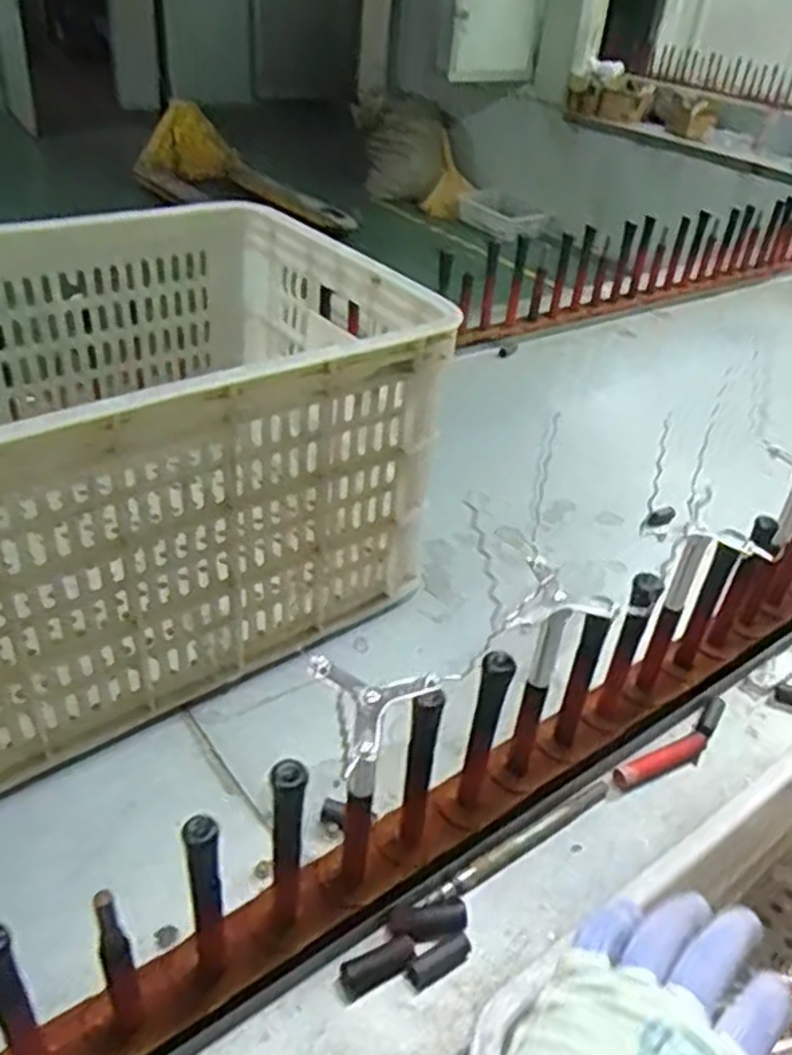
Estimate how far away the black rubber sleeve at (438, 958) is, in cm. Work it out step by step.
Edges: (408, 982), (469, 939)
Real size ≈ 4.7 cm
Apparent size = √((469 - 408)² + (982 - 939)²) = 75 px
Focal length ≈ 830 px
Distance = focal length · real size / apparent size = 830 · 4.7 / 75 = 52.0 cm
